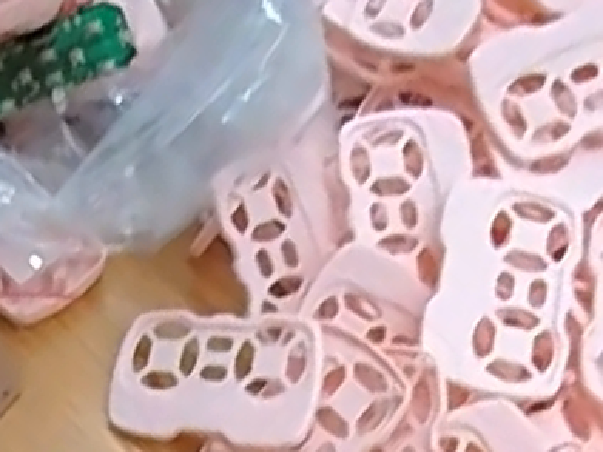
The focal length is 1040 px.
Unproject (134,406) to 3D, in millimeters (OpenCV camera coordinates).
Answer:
(-67, 74, 417)

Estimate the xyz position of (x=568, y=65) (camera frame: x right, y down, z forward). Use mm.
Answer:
(108, -65, 456)

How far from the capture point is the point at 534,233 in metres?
0.433

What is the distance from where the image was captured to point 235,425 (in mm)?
405

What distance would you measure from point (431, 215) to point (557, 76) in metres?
0.078

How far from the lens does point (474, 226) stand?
431mm

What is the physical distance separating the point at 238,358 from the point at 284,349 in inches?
0.77

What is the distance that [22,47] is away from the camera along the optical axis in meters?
0.449

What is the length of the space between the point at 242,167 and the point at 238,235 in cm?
2.8

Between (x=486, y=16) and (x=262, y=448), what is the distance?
0.210 metres

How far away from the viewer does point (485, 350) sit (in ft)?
1.348

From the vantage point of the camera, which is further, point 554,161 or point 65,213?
point 554,161

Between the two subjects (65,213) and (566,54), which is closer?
(65,213)

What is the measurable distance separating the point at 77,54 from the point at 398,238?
0.514 feet

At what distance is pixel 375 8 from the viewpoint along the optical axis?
1.581 ft

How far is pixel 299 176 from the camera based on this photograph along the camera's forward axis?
0.439m

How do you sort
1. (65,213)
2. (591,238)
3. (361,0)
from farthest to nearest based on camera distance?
(361,0) → (591,238) → (65,213)

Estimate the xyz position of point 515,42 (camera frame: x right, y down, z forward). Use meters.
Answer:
(0.086, -0.075, 0.453)

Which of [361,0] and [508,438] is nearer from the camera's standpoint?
[508,438]

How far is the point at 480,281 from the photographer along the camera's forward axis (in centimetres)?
42.1

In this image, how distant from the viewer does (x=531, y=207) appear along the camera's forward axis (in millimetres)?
438

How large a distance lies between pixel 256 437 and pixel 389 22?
19.2cm

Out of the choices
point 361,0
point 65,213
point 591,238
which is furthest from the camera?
point 361,0
